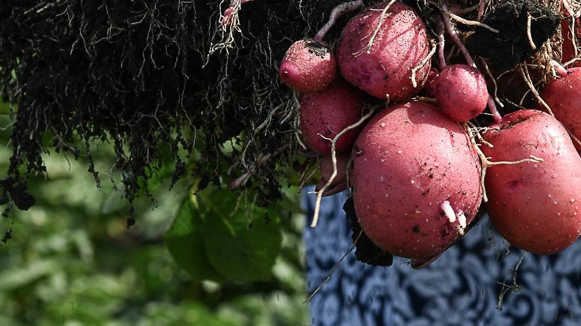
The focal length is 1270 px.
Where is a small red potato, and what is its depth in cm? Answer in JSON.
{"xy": [415, 180], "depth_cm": 50.3}
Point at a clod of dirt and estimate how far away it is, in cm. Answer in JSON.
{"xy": [513, 31], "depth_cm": 52.2}
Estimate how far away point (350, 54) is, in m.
0.52
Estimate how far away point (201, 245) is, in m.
0.80
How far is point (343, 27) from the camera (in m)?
0.54
